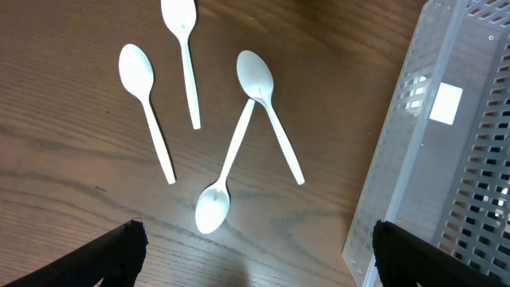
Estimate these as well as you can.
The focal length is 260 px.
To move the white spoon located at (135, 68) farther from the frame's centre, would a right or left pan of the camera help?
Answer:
right
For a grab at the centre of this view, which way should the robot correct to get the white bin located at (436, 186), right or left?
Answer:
right
